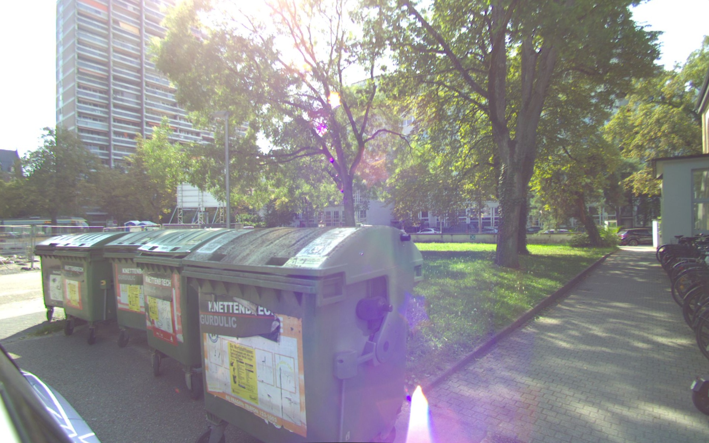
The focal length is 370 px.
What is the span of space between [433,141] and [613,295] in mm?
10474

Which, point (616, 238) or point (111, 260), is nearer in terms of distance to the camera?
point (111, 260)

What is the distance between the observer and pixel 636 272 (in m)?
10.7

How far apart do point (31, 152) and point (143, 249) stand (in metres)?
46.1

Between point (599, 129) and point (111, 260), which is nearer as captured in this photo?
point (111, 260)

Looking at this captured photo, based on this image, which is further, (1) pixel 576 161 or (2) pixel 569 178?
(2) pixel 569 178

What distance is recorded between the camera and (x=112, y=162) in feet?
243

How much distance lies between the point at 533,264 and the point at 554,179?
36.8 ft

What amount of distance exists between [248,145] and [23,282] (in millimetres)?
8892

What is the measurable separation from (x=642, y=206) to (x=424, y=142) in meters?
45.1

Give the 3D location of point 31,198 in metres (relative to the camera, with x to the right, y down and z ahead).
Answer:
(-32.08, -2.15, 37.29)

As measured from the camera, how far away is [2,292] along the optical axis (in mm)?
9727

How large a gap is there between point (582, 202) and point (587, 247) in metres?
2.94

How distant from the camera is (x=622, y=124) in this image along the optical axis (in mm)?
31179

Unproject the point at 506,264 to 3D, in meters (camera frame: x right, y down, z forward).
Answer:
(4.34, 1.20, 10.17)

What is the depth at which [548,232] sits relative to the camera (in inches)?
1055

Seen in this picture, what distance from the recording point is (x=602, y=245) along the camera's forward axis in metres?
21.2

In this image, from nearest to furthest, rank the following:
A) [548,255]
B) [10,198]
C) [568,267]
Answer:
[568,267], [548,255], [10,198]

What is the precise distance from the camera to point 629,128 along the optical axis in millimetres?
30458

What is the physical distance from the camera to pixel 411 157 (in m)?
23.4

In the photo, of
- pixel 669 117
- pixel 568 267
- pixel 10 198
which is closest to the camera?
pixel 568 267

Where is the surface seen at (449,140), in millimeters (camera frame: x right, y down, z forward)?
(5467, -4245, 20085)

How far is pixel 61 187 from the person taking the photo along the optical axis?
4045 centimetres
